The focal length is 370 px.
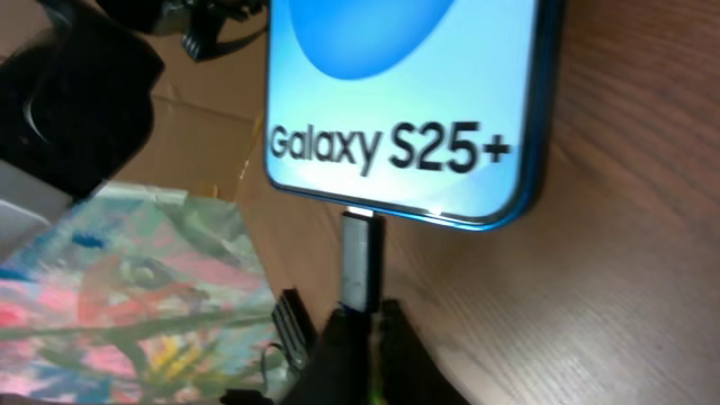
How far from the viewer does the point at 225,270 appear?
1.011m

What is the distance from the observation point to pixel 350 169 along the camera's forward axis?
3.13 inches

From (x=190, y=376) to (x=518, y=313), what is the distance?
123.2cm

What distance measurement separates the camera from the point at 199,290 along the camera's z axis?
101.2 cm

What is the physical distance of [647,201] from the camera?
0.250m

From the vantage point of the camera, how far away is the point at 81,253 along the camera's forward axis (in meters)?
0.791

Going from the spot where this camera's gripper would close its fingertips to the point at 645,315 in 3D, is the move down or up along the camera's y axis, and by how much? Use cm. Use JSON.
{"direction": "down", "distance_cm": 4.3}

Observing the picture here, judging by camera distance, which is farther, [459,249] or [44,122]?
[459,249]

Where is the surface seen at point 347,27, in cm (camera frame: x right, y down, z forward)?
(-0.2, -3.7, 7.8)

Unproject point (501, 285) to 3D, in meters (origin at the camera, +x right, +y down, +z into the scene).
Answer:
(0.129, 0.075, 0.325)

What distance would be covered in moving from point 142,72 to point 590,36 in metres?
0.321

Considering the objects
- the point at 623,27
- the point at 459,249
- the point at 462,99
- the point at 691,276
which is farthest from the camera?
the point at 459,249

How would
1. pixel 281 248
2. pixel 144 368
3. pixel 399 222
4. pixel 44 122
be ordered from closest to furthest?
pixel 44 122 → pixel 399 222 → pixel 281 248 → pixel 144 368

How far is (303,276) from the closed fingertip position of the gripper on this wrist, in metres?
0.503

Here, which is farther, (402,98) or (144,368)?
(144,368)

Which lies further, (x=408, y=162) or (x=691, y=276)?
(x=691, y=276)

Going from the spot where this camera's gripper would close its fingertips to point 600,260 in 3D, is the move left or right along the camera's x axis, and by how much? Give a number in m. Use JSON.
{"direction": "right", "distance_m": 0.180}

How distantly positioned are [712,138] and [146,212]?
35.41 inches

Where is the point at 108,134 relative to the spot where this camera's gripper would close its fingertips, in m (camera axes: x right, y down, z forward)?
(-0.109, -0.064, 0.065)

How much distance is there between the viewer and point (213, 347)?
1171 mm

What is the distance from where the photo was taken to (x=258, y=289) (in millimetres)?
1114

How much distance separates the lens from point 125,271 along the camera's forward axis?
0.867 m

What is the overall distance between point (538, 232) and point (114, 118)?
30.4cm

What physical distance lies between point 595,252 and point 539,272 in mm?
46

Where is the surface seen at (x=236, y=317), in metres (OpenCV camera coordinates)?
(-0.375, 0.366, 1.138)

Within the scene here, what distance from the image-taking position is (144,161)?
2.406 feet

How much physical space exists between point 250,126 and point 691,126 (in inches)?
28.61
